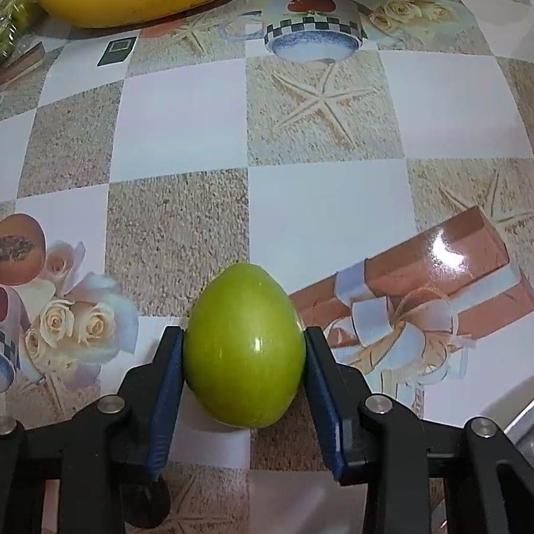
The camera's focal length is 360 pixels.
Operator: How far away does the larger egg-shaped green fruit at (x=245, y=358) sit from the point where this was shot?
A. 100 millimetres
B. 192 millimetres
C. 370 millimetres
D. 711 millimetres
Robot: A
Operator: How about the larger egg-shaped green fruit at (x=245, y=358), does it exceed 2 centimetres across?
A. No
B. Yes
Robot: B
